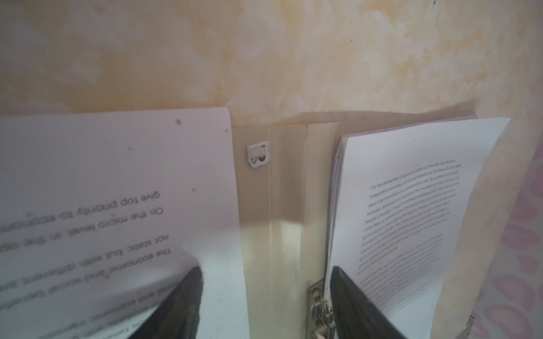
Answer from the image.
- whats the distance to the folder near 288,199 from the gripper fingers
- roughly 40 mm
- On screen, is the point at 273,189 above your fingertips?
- yes
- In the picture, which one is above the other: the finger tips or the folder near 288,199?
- the folder near 288,199
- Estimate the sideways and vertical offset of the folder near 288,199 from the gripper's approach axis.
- 14 mm right / 24 mm up
